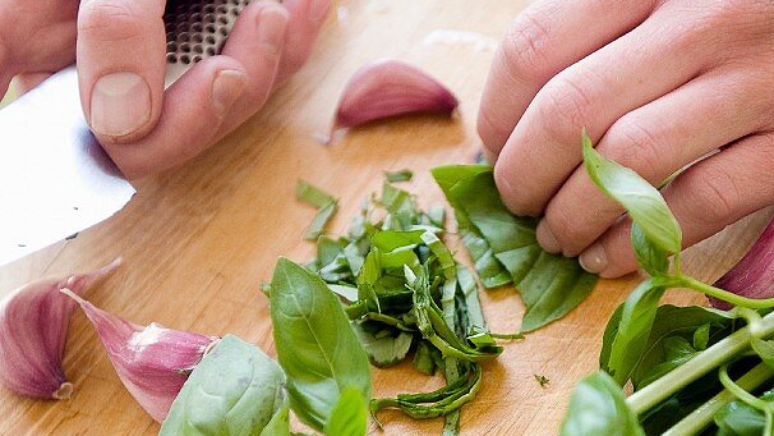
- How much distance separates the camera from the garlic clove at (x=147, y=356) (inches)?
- Around 19.3in
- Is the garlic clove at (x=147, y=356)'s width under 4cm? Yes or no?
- Yes
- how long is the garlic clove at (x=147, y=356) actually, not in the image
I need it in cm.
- Around 3.8cm
